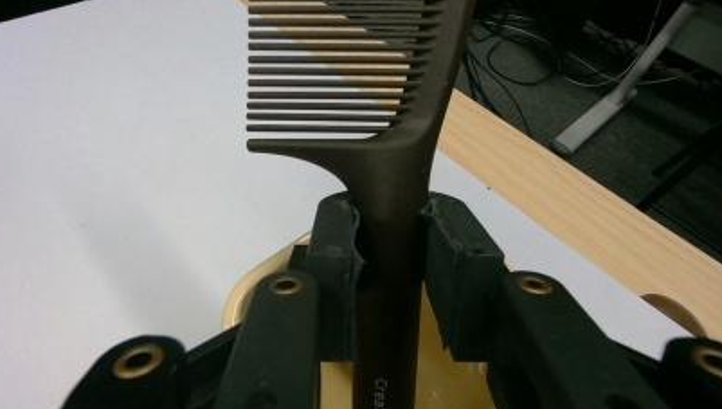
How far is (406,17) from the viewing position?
3.58 inches

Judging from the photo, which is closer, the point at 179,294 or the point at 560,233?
the point at 179,294

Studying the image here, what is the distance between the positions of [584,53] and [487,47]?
0.419 m

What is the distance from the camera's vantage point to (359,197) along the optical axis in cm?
9.5

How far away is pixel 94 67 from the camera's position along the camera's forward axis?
32.6 cm

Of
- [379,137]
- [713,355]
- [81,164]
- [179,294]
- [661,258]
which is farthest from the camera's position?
[661,258]

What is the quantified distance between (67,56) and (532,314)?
41.3 centimetres

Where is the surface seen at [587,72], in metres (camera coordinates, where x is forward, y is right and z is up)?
(1.571, 0.912, 0.528)

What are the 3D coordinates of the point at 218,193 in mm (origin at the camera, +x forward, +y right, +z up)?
(263, -96, 7)

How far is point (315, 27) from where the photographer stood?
3.69 inches

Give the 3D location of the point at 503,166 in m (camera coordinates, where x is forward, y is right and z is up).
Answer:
(0.335, 0.121, 0.032)

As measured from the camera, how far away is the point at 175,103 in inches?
12.19

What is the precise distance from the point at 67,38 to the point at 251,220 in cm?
26.6

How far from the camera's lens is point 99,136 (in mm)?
283

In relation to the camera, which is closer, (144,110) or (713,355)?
(713,355)

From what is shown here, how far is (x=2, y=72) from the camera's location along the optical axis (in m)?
0.311

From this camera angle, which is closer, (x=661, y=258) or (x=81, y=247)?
(x=81, y=247)

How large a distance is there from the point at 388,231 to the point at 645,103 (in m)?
1.807

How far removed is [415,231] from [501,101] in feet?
4.823

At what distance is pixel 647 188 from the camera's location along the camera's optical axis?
1237 millimetres

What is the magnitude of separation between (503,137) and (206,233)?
264mm

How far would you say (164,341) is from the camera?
6.3 centimetres

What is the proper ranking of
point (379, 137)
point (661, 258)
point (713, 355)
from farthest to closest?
point (661, 258), point (379, 137), point (713, 355)
